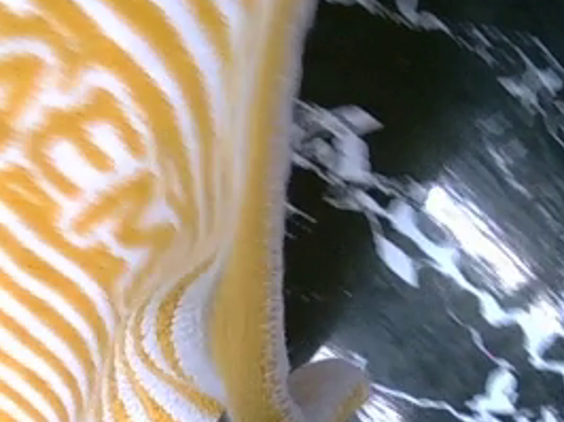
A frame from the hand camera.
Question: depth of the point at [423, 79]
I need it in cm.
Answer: about 20.3 cm

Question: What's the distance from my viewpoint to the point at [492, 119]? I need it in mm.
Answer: about 203 mm

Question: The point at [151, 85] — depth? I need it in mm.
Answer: about 227 mm

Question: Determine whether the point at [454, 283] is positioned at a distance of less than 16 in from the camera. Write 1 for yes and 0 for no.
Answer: 1

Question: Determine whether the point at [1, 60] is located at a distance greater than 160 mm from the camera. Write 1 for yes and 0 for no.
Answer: 1

